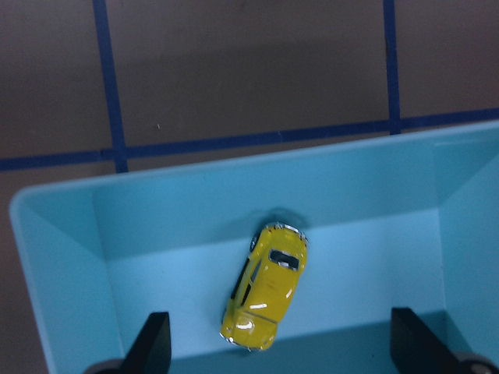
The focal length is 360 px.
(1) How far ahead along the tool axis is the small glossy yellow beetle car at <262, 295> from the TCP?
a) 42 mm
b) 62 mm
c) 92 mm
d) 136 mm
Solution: d
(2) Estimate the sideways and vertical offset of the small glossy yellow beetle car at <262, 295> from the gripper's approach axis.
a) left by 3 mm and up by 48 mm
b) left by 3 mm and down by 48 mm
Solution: b
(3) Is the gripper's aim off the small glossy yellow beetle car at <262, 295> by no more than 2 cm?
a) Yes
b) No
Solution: b
